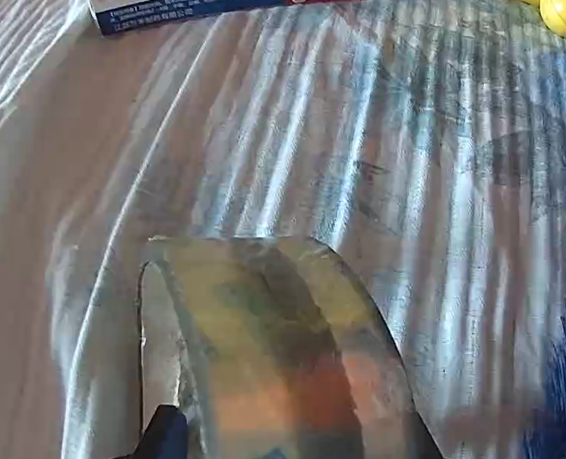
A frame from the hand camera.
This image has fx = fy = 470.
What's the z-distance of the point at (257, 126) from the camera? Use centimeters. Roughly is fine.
around 17 centimeters
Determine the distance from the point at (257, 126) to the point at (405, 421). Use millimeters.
around 120 millimeters
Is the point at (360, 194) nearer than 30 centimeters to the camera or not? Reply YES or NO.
YES
